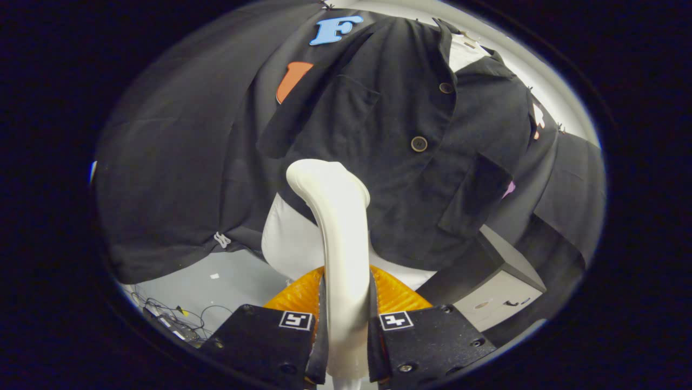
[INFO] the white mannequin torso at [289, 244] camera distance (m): 0.256
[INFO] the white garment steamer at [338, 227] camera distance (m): 0.120
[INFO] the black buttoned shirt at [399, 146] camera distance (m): 0.202
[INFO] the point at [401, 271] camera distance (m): 0.257
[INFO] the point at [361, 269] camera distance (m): 0.108
